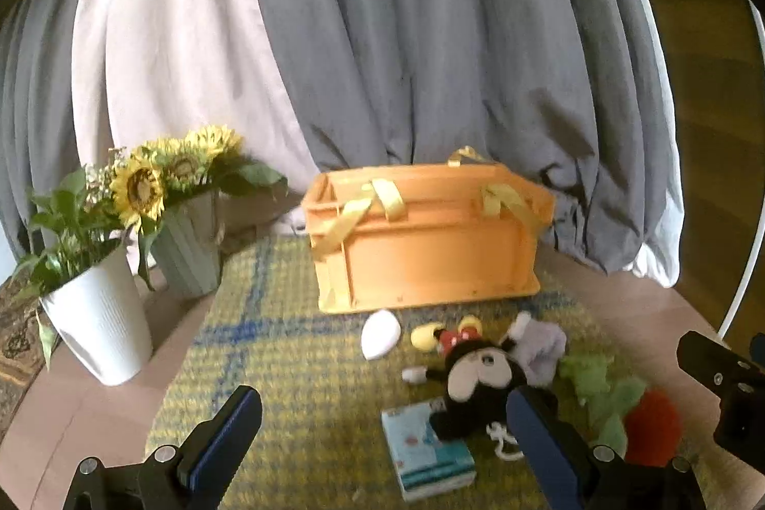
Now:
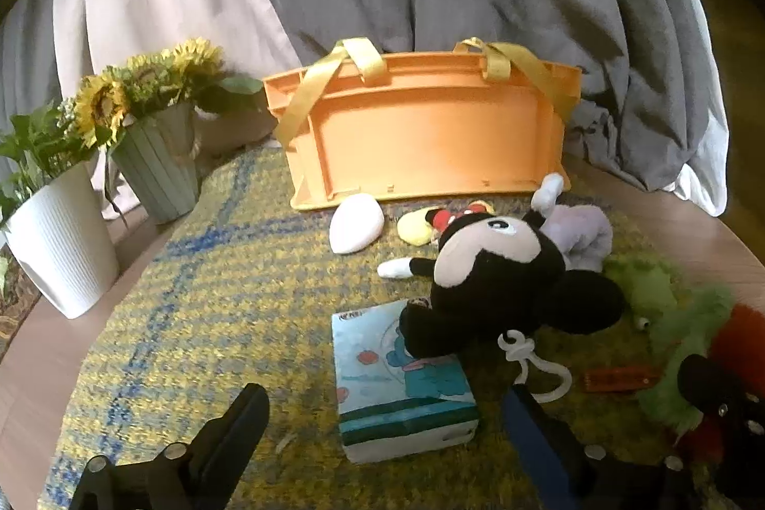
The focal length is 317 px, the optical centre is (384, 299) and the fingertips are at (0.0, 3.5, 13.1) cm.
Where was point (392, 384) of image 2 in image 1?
[428, 455]
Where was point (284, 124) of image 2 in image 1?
[320, 246]
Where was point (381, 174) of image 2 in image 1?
[394, 286]
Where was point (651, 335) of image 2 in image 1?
[589, 410]
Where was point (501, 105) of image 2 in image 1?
[490, 233]
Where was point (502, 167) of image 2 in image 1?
[487, 279]
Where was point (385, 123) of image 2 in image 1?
[400, 248]
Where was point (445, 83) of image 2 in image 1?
[449, 219]
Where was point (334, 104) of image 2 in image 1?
[362, 233]
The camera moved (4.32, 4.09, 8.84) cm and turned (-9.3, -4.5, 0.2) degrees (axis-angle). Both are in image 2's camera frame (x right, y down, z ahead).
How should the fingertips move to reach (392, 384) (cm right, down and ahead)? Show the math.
Same point in image 1: (428, 455)
Lens distortion: too large to triangulate
Depth ≈ 11.7 cm
Right of the camera = (x - centre x) · depth / focal length = (392 - 384) · 11.7 / 317 = 0.3 cm
Down from the camera = (y - centre y) · depth / focal length = (384 - 299) · 11.7 / 317 = 3.1 cm
Offset = (right, down, depth) - fingertips = (0.3, 3.1, 11.7) - (0.0, 3.5, 13.1) = (0.3, -0.4, -1.4) cm
Between the fingers? yes
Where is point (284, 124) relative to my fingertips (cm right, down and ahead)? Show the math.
Same point in image 1: (320, 246)
Lens distortion: too large to triangulate
Depth ≈ 23.2 cm
Right of the camera ≈ -8.6 cm
Down from the camera ≈ -15.0 cm
Offset = (right, down, depth) - fingertips = (-8.6, -15.0, 23.2) - (0.0, 3.5, 13.1) = (-8.6, -18.5, 10.1) cm
Between the fingers? no
